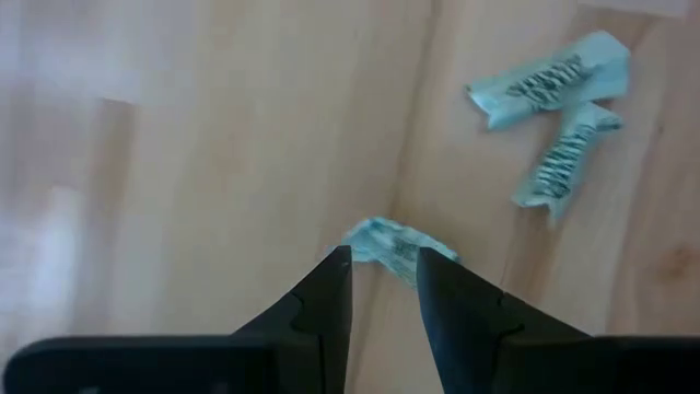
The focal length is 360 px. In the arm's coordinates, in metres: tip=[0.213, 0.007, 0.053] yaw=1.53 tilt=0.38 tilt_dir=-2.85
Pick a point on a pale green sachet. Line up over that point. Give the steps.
Pale green sachet: pixel (582, 76)
Going straight down, the gripper lands at: (390, 243)
Gap right in the picture ≈ 0.078 m
Gap up in the picture ≈ 0.069 m
Picture right, in the arm's axes = (cos(yaw), sin(yaw)) = (cos(1.53), sin(1.53)) = (0.041, 0.999)
Picture up, in the arm's axes = (-sin(yaw), cos(yaw)) = (-0.999, 0.041)
Move = gap right × picture right + gap up × picture up = 0.078 × (0.041, 0.999) + 0.069 × (-0.999, 0.041) = (-0.066, 0.081) m
New position = tip + move = (0.213, 0.007) + (-0.066, 0.081) = (0.147, 0.088) m
Length of the move = √((-0.066)² + 0.081²) = 0.104 m
Lined up before the move (within 0.02 m)? 0.104 ≥ 0.02, so no
